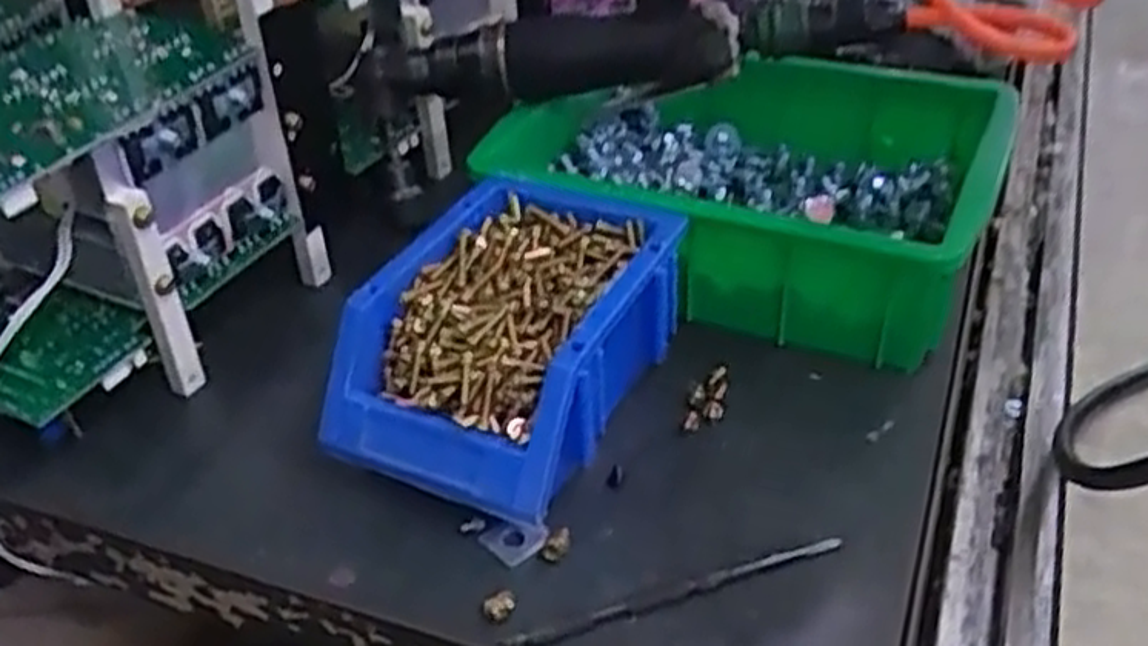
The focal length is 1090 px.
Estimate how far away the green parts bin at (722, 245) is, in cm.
58.4
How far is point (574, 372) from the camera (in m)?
0.443
